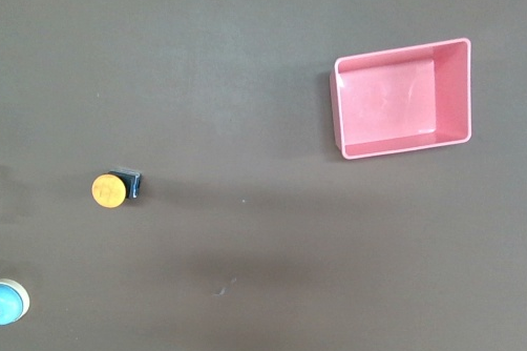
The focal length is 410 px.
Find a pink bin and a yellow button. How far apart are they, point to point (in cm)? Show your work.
Pink bin: pixel (400, 99), depth ≈ 50.4 cm
Yellow button: pixel (108, 190), depth ≈ 46.2 cm
Offset across the image ≈ 36.9 cm
Depth offset = 50.4 - 46.2 = 4.2 cm
Distance = √(offset across the image² + depth offset²) = √(36.9² + 4.2²) = 37.1 cm
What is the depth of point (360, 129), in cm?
51.5
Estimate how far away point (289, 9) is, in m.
0.483
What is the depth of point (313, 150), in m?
0.525
